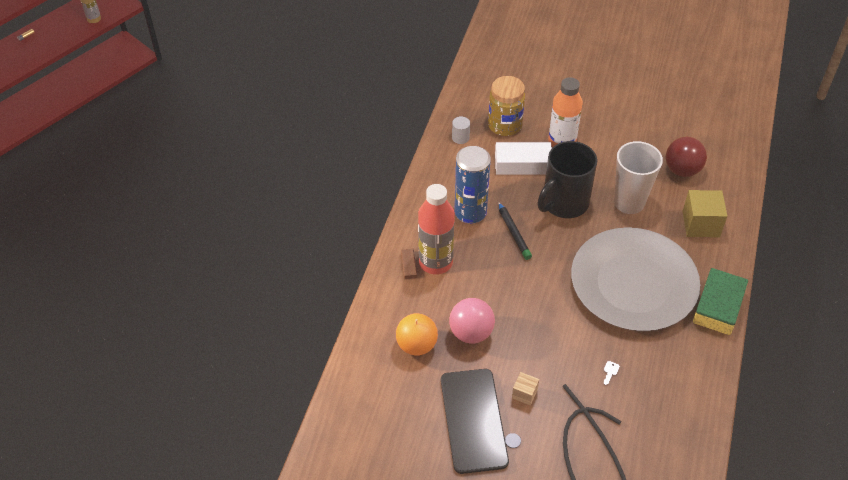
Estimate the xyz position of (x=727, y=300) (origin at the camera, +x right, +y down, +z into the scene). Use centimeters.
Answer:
(45.2, 9.0, 155.0)

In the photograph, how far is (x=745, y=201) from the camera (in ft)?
5.617

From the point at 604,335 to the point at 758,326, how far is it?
1.273 m

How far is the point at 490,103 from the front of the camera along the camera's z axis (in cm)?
176.7

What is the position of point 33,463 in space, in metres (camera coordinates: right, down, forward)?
(-0.918, 0.525, 2.443)

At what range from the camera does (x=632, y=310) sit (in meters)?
1.573

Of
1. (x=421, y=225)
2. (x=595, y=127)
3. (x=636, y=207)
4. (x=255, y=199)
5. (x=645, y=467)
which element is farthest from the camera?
(x=255, y=199)

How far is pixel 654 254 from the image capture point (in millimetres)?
1635

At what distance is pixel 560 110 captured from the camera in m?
1.716

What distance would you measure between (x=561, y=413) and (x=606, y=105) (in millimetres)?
632

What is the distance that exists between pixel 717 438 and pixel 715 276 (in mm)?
260

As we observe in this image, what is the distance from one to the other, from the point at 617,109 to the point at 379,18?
173.6 cm

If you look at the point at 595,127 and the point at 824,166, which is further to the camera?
the point at 824,166

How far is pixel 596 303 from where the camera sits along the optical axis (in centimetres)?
157.1

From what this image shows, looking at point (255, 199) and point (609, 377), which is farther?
point (255, 199)

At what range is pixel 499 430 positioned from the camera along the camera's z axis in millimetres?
1444

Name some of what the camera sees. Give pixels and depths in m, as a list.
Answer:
- ball (686, 156): 1.697 m

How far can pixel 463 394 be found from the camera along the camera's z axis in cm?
148.0
